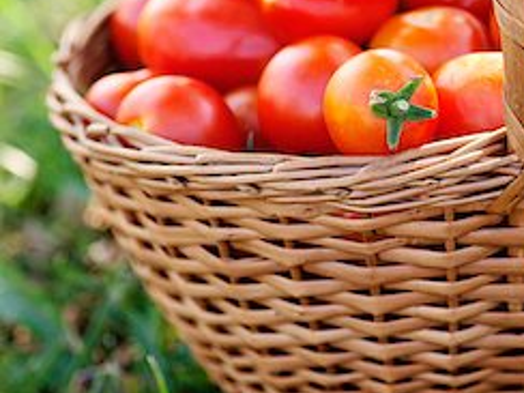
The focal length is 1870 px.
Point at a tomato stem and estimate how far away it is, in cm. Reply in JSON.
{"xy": [398, 110], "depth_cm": 71.4}
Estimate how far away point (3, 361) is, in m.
0.944
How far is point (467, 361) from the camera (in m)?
0.763
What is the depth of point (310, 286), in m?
0.751
